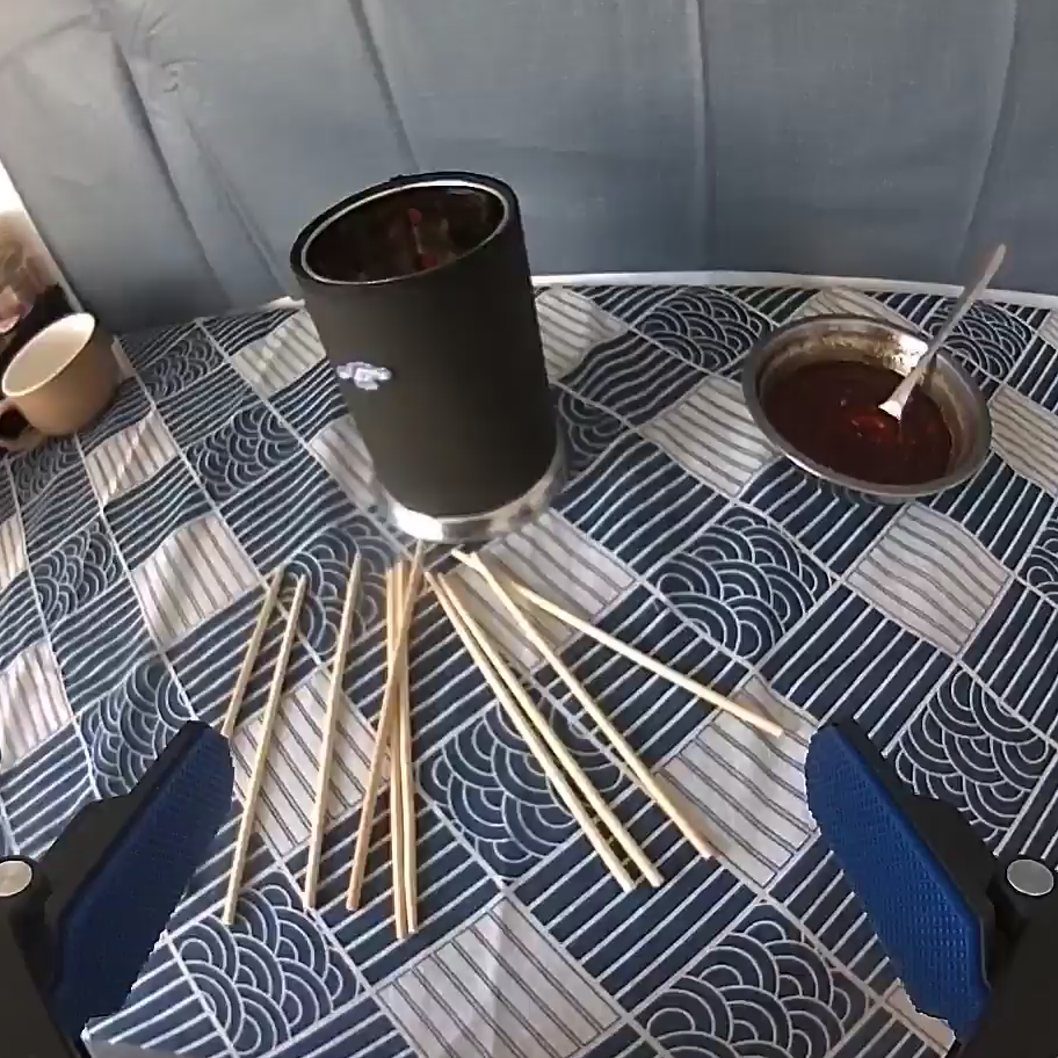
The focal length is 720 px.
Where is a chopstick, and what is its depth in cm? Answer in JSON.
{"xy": [276, 689], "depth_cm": 34.1}
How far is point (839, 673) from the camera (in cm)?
30.0
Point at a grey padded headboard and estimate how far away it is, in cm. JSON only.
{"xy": [811, 14], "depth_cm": 31.3}
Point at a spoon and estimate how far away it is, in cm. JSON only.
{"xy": [978, 281], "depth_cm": 36.2}
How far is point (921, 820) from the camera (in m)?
0.077
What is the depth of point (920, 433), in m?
0.358
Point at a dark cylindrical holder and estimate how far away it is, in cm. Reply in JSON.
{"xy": [463, 406], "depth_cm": 32.0}
